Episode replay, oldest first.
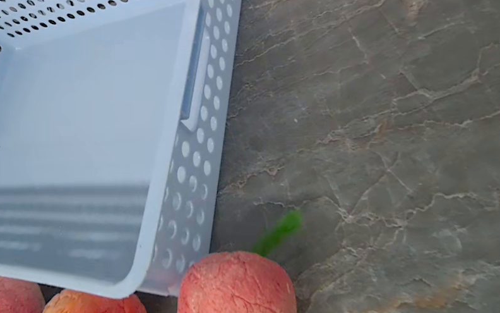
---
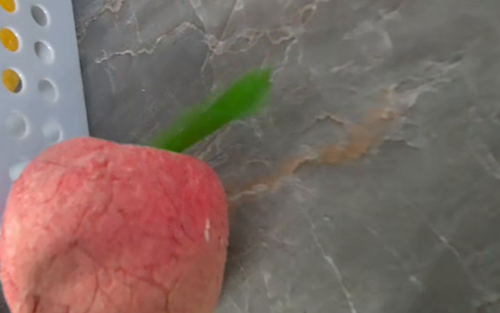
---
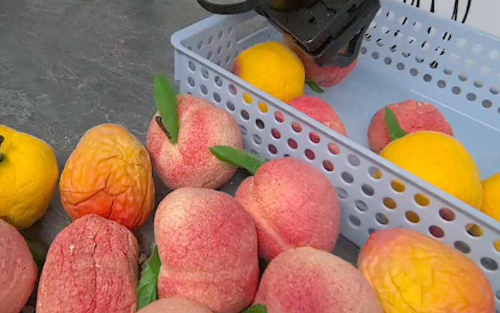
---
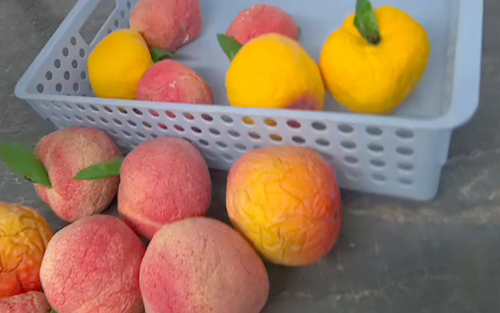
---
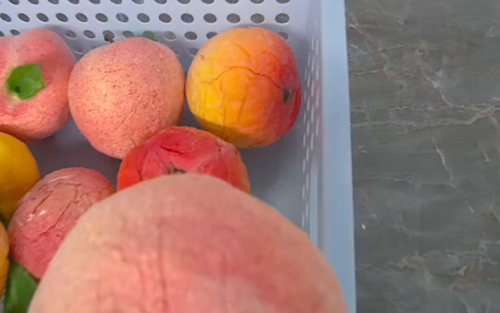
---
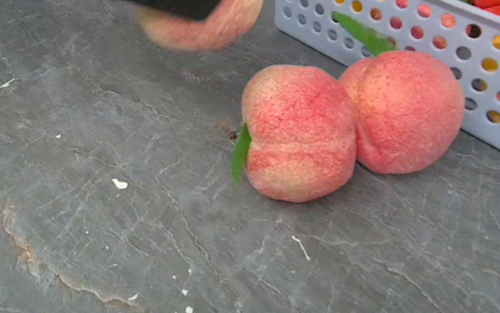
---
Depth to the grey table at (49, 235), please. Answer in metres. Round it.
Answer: 0.24 m
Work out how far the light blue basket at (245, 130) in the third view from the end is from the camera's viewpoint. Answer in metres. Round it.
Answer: 0.28 m
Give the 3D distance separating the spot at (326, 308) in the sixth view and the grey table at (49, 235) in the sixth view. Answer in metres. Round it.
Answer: 0.16 m
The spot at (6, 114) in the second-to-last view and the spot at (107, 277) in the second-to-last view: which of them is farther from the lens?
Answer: the spot at (6, 114) in the second-to-last view
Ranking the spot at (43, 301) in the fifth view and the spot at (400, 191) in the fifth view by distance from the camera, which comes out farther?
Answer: the spot at (400, 191) in the fifth view
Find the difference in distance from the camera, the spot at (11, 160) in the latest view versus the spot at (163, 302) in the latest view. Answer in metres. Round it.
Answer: 0.05 m
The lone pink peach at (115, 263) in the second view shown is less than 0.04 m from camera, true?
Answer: no
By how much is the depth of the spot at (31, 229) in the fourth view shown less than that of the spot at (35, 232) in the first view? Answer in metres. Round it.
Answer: 0.06 m
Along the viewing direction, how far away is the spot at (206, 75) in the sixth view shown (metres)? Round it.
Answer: 0.34 m
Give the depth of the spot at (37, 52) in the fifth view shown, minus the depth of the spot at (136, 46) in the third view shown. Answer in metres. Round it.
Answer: -0.26 m
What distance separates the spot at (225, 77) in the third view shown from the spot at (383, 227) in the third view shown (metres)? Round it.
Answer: 0.15 m
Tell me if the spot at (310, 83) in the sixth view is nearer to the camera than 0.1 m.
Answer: no
